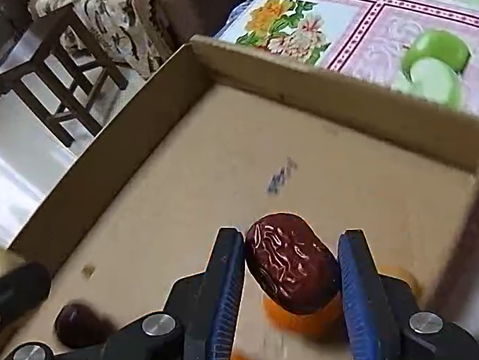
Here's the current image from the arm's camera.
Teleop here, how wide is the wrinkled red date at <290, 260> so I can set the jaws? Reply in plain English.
Edge to edge, the wrinkled red date at <290, 260> spans 22 mm.
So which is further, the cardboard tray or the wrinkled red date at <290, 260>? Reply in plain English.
Ranking the cardboard tray and the wrinkled red date at <290, 260> by depth, the farther comes out as the cardboard tray.
